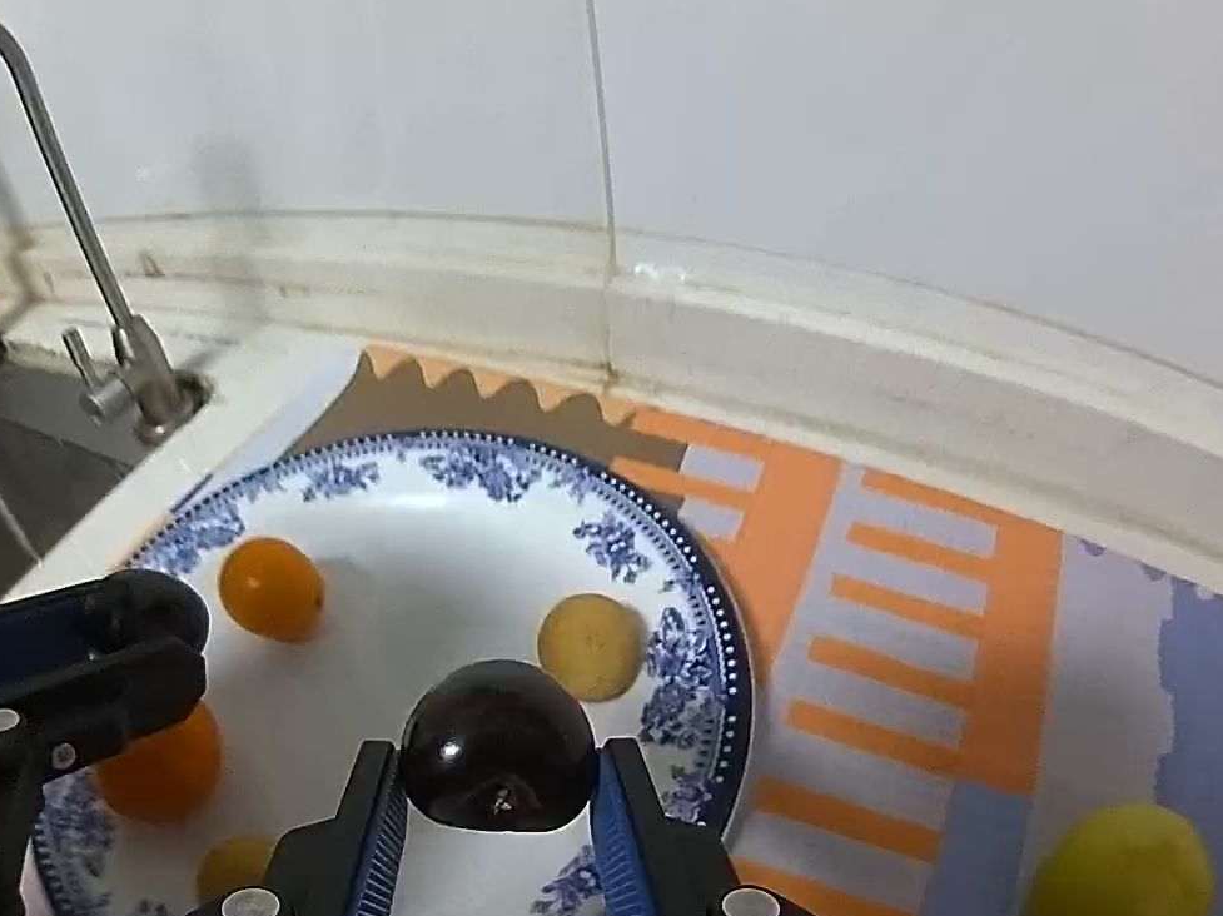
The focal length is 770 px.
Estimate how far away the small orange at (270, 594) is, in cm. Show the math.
Real size ≈ 3.0 cm
Opposite edges: (258, 635), (286, 542)
Size in pixels = √((286 - 258)² + (635 - 542)²) = 97 px
Distance from the camera = focal length × real size / size in pixels = 770 × 3.0 / 97 = 23.8 cm
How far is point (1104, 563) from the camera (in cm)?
20.8
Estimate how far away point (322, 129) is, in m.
0.315
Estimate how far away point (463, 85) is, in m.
0.268
